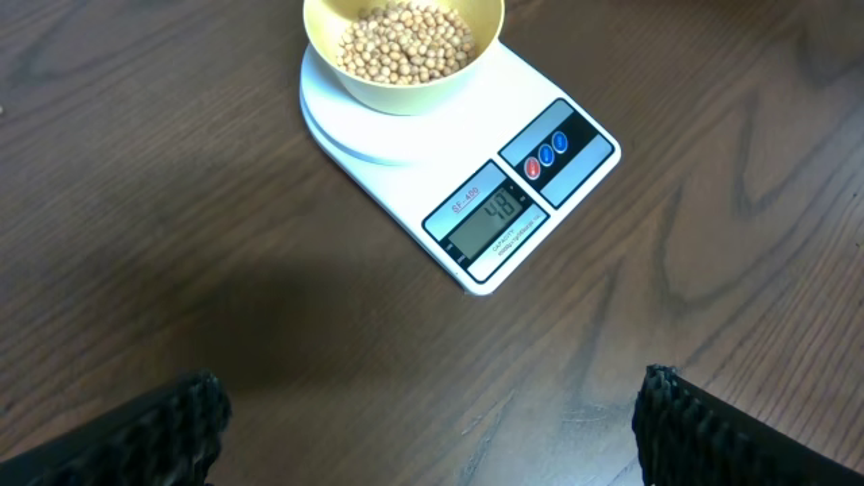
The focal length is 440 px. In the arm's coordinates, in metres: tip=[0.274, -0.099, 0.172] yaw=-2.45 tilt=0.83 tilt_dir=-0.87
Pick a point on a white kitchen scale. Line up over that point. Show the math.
White kitchen scale: pixel (542, 176)
Spot straight below the gripper: (433, 409)
Offset right in the picture ≈ 0.070 m
Offset up in the picture ≈ 0.147 m
Picture right, in the arm's axes = (cos(yaw), sin(yaw)) = (cos(-2.45), sin(-2.45)) = (-0.770, -0.638)
Picture up, in the arm's axes = (-sin(yaw), cos(yaw)) = (0.638, -0.770)
Move = offset right · picture right + offset up · picture up = 0.070 · (-0.770, -0.638) + 0.147 · (0.638, -0.770) = (0.040, -0.158) m
Target = tip + move = (0.274, -0.099) + (0.040, -0.158) = (0.314, -0.257) m
Distance to move = √(0.040² + (-0.158)²) = 0.163 m
Lined up before the move (within 0.02 m)? 0.163 ≥ 0.02, so no
